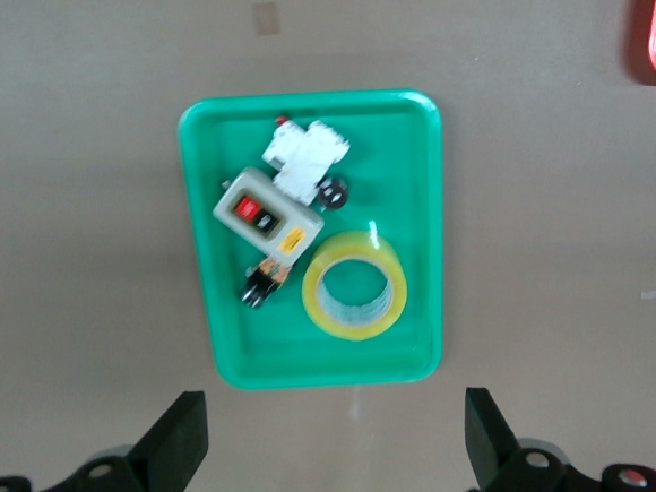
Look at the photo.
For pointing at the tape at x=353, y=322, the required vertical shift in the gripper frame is down.
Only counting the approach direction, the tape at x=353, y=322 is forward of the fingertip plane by 315 mm.
